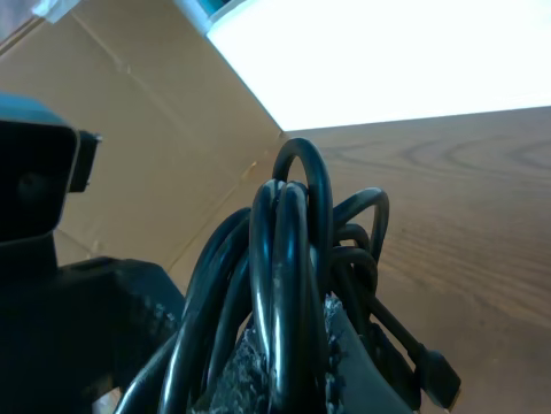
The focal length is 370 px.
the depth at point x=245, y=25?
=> It's roughly 88.3 centimetres from the lens.
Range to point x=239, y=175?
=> Estimated at 110.5 centimetres.
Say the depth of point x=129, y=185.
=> 94.2 centimetres.
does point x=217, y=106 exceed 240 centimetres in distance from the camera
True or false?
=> False
